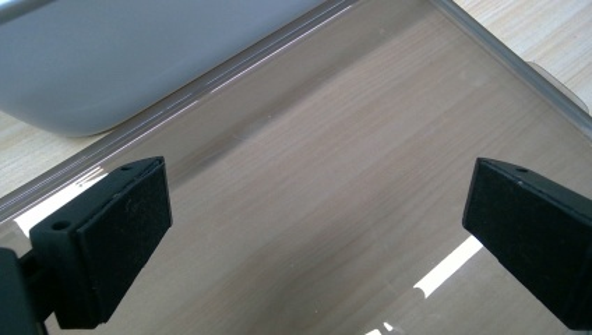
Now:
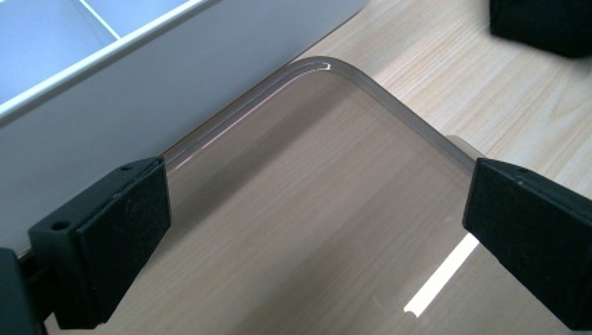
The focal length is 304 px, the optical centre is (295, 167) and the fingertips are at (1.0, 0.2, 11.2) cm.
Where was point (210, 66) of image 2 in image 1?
out of view
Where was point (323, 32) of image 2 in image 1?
out of view
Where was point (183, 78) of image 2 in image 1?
out of view
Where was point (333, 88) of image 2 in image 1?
[407, 9]
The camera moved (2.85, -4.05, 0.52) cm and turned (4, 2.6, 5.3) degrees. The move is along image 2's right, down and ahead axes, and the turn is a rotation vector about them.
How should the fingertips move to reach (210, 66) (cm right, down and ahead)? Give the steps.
In image 1: out of view, so can't triangulate
Estimated depth: about 13.7 cm
Right of the camera = (x - centre x) * depth / focal length = (210 - 295) * 13.7 / 304 = -3.8 cm
Down from the camera = (y - centre y) * depth / focal length = (66 - 167) * 13.7 / 304 = -4.6 cm
From the fingertips = (right, down, depth) - fingertips = (-3.8, -4.6, 13.7) - (1.0, 0.2, 11.2) = (-4.8, -4.8, 2.5) cm
If I closed now, would that point be between the fingertips? no
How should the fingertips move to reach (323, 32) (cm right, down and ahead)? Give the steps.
In image 1: out of view, so can't triangulate
Estimated depth: about 19.5 cm
Right of the camera = (x - centre x) * depth / focal length = (323 - 295) * 19.5 / 304 = 1.8 cm
Down from the camera = (y - centre y) * depth / focal length = (32 - 167) * 19.5 / 304 = -8.7 cm
From the fingertips = (right, down, depth) - fingertips = (1.8, -8.7, 19.5) - (1.0, 0.2, 11.2) = (0.8, -8.9, 8.3) cm
If I closed now, would that point be between the fingertips? no
